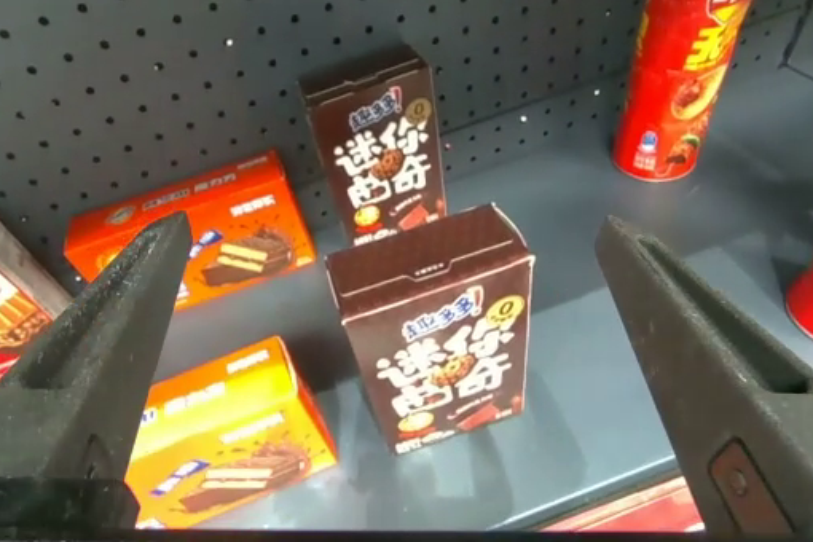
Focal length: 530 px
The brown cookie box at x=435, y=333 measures 8.9cm across.
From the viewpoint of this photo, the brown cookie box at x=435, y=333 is 25.0cm away.
